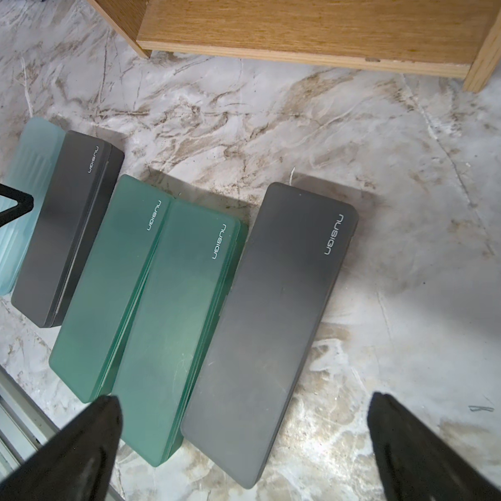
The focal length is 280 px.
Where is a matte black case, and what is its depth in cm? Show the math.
Location: (89, 160)
Edges: (35, 323), (97, 138)
Size in pixels = √((97 - 35)² + (323 - 138)²) = 195 px
Real size ≈ 19.4 cm
Depth = focal length × real size / size in pixels = 280 × 19.4 / 195 = 27.9 cm
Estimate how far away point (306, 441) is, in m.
0.206
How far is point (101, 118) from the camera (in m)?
0.337
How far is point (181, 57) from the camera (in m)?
0.298
